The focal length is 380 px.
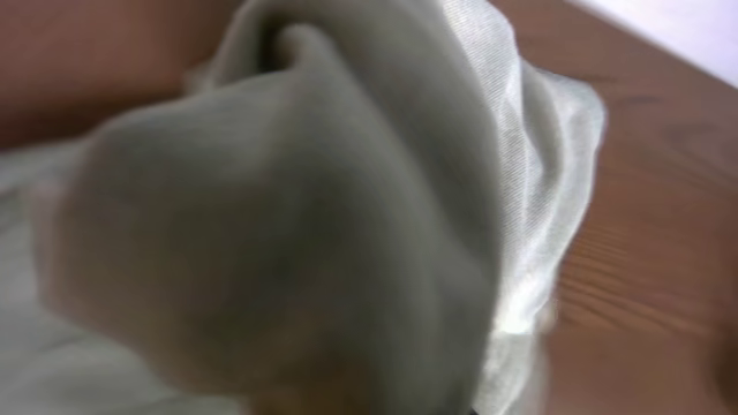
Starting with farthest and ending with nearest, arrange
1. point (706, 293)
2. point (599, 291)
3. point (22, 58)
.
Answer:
point (706, 293)
point (599, 291)
point (22, 58)

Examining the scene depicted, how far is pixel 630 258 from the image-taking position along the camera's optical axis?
17.30 inches

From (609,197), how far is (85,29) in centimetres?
50.0

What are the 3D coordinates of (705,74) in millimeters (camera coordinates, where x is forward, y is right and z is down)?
(492, 443, -177)

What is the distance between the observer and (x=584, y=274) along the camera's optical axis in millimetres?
409

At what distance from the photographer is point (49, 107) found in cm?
22.8

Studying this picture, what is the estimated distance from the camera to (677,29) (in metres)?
0.43

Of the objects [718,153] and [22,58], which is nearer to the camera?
[22,58]

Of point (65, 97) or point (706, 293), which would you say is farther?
point (706, 293)

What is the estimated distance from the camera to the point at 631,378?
1.456 feet

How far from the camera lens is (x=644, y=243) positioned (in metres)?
0.45

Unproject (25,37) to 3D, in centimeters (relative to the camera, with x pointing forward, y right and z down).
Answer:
(22.3, -20.8, -10.2)

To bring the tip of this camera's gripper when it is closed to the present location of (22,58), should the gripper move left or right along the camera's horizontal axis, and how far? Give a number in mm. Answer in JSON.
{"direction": "left", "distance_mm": 209}

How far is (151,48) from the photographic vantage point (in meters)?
0.25

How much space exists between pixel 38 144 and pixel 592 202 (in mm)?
485

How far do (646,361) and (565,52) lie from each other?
1.252 feet

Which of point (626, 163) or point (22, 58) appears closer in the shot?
point (22, 58)

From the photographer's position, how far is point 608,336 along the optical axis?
0.43 meters

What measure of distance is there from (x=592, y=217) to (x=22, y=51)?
1.647 feet

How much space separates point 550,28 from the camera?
38.5 centimetres

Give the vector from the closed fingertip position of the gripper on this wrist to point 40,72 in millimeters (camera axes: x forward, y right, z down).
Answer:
(131, -201, -117)

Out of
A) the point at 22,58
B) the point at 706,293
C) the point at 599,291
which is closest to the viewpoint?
the point at 22,58

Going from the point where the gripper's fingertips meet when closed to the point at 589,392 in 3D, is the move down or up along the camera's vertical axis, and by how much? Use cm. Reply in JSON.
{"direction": "down", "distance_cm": 17.4}

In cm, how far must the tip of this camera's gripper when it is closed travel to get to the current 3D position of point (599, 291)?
41.8

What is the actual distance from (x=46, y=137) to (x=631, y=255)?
1.836 ft

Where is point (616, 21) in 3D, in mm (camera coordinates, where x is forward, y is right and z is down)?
(424, 280, -213)

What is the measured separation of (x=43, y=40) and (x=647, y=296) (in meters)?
0.62
